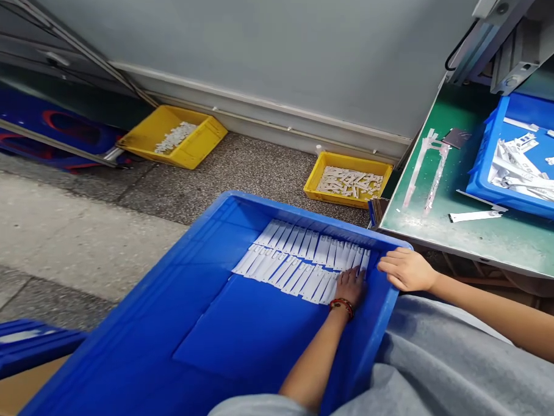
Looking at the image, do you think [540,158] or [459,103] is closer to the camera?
[540,158]

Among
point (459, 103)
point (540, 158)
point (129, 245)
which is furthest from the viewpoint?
point (129, 245)

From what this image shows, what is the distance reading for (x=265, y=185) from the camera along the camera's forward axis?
5.107ft

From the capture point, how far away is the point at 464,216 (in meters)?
0.295

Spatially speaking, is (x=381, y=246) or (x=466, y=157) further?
(x=381, y=246)

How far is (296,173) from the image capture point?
1.515 metres

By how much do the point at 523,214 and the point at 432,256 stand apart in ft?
2.948

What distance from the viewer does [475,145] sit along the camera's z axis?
34.0cm

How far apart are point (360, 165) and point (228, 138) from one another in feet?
3.561

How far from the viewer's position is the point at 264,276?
64.5cm

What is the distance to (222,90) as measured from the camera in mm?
1237

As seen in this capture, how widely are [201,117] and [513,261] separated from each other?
80.14 inches

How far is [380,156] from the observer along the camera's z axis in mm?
1087

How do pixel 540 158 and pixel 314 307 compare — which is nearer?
pixel 540 158

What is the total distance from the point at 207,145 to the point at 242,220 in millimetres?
1428

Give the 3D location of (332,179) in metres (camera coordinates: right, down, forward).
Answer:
(0.370, -0.267, 1.375)

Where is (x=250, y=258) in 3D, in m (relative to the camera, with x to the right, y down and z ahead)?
(-0.069, 0.197, 0.683)

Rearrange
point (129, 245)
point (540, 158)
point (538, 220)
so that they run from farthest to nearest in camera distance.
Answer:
point (129, 245) > point (540, 158) > point (538, 220)

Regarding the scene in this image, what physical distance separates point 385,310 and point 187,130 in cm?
218.6

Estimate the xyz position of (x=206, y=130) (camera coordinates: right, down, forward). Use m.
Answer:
(-0.463, -0.740, 1.721)

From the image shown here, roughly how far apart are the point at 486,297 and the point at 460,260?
90.9 cm

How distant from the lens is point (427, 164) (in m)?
0.360

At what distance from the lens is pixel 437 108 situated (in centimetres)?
40.7
